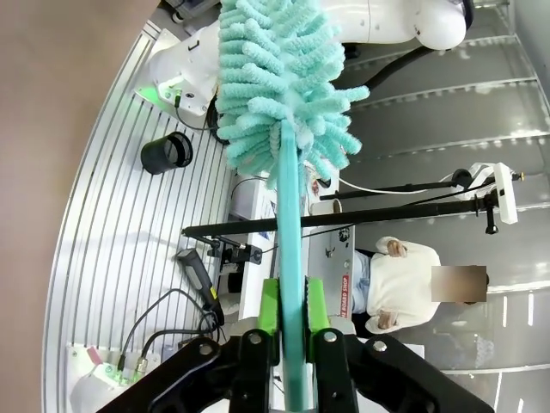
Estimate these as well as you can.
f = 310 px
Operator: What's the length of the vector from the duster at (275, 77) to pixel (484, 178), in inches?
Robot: 47.2
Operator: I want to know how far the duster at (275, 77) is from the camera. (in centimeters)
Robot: 14.1
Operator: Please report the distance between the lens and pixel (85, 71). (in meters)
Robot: 0.428
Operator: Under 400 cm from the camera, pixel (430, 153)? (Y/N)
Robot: Y
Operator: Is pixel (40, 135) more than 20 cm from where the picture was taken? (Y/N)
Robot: Y
